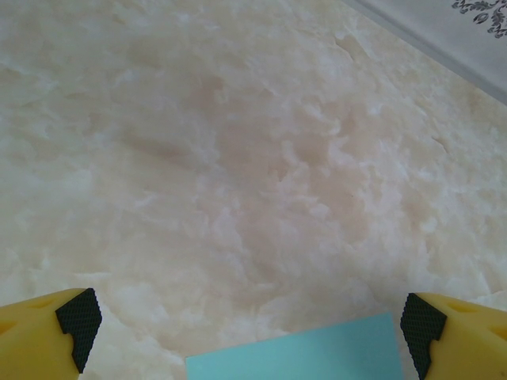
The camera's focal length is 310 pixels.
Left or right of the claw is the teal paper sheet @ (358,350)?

right

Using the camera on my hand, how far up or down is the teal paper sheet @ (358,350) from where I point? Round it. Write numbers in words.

seventeen centimetres down

